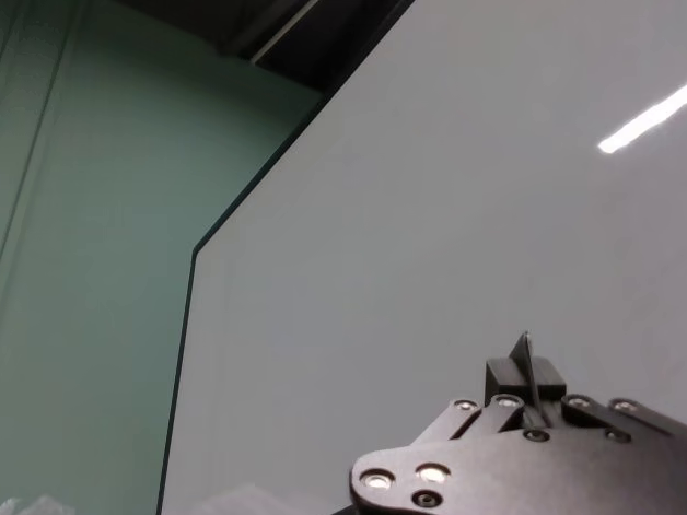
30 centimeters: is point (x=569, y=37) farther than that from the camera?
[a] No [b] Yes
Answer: [b]
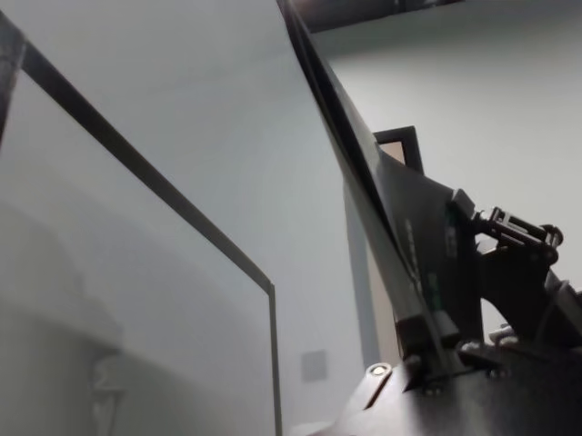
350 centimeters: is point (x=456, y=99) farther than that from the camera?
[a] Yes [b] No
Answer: [b]
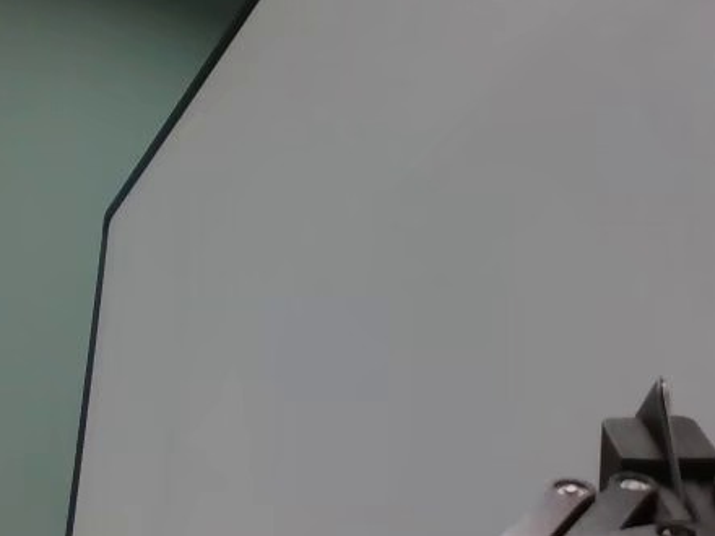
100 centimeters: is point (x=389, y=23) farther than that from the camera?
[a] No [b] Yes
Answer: [a]
